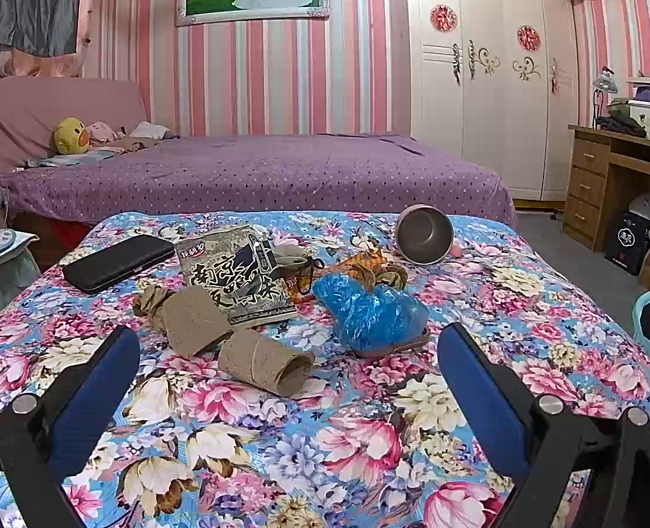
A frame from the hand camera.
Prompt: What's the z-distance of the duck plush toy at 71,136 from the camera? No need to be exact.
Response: Approximately 153 cm.

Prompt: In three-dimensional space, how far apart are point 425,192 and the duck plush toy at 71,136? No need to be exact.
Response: Approximately 179 cm.

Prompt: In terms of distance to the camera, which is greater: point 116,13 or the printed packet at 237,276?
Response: Point 116,13.

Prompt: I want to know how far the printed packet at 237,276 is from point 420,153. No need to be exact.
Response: Approximately 141 cm.

